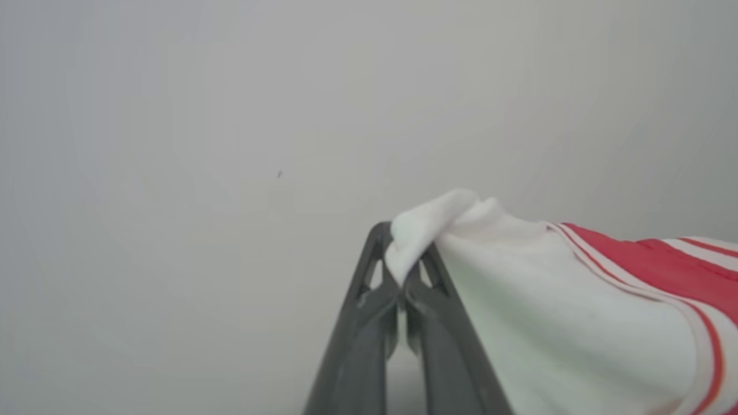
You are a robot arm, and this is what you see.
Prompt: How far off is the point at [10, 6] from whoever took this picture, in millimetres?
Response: approximately 362 mm

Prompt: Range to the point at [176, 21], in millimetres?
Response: approximately 386 mm

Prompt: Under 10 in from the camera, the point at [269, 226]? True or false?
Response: false

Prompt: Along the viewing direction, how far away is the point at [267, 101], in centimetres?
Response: approximately 43.1 cm

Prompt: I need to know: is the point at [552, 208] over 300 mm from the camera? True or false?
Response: true

